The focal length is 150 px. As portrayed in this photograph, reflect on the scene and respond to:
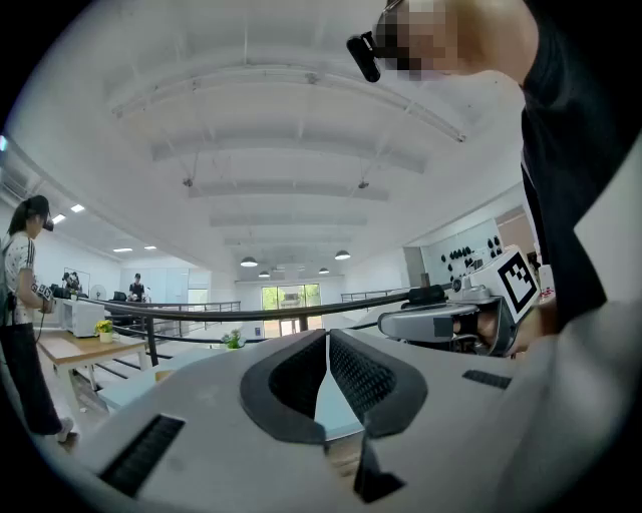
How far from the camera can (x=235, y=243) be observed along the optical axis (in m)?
5.311

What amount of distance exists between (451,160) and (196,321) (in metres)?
4.616

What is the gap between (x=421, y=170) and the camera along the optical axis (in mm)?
2918

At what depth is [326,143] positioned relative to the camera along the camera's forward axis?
2.374 m

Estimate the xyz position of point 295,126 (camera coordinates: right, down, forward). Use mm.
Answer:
(-482, -2118, 2042)

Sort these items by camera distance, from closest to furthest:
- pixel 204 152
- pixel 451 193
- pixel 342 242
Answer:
pixel 204 152 < pixel 451 193 < pixel 342 242

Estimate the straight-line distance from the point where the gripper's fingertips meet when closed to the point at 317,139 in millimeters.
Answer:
3066

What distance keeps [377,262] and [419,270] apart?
1.548m

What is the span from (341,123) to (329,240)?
4331 millimetres

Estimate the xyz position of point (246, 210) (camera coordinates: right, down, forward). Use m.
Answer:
(-2.323, -1.300, 4.117)

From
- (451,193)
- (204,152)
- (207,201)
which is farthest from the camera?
(207,201)

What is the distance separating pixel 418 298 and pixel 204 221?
541.4 centimetres

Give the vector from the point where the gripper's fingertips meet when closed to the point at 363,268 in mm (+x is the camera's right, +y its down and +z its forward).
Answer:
(1629, 514, 6117)

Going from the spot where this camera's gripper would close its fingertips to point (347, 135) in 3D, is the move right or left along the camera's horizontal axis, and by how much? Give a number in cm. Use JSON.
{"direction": "right", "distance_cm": 40.7}

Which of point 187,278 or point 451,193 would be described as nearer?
point 451,193

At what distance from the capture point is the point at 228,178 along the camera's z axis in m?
2.938

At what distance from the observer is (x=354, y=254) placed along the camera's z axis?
624.0 centimetres

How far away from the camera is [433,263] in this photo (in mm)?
4489

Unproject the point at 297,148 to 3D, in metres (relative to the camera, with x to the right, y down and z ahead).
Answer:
(-0.467, -1.823, 2.275)

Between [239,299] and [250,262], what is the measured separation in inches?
135.86

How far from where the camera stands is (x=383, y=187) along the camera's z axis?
3.835 meters

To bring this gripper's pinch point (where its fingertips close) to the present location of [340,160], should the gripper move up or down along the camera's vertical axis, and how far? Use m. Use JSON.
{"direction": "up", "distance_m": 2.066}

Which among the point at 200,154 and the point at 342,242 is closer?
the point at 200,154

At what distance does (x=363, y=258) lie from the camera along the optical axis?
5.712m

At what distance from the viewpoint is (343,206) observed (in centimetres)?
447.3

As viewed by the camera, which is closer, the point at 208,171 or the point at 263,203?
the point at 208,171

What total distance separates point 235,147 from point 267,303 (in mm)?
6246
